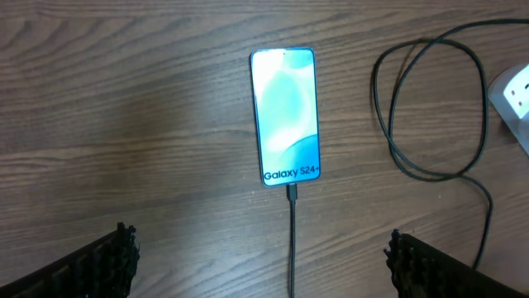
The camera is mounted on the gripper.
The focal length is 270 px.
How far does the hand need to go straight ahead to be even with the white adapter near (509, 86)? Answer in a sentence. I'd say 29.6 centimeters.
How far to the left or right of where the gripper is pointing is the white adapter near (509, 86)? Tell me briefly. Probably 33.6 centimeters right.
